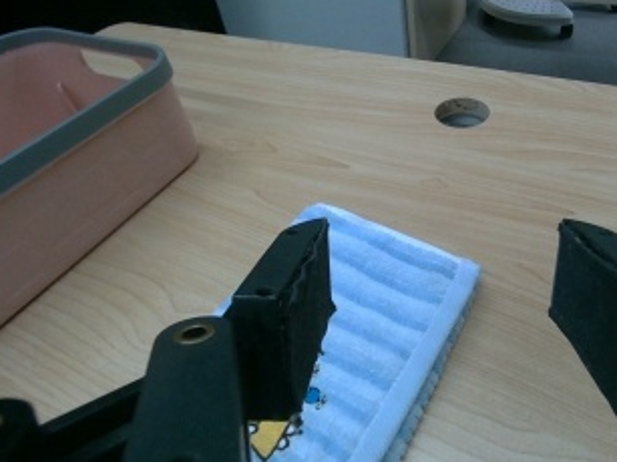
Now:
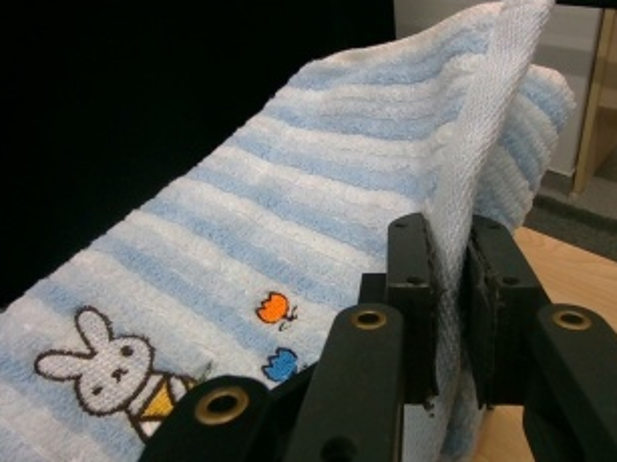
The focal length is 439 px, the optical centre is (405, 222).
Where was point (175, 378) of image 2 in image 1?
out of view
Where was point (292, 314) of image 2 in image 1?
out of view
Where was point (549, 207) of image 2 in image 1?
hidden
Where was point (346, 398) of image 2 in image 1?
on the gripper
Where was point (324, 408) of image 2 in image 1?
on the gripper
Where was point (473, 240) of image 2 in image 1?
on the gripper
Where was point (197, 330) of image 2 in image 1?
out of view
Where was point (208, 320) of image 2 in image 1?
out of view
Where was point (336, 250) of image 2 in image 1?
out of view
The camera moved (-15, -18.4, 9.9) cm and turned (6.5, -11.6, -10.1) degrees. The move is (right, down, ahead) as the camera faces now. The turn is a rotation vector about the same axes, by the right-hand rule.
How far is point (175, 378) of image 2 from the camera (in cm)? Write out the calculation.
Match in image 1: out of view, so can't triangulate
Depth ≈ 9.6 cm
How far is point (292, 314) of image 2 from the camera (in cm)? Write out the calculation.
Match in image 1: out of view, so can't triangulate
Depth ≈ 10.5 cm
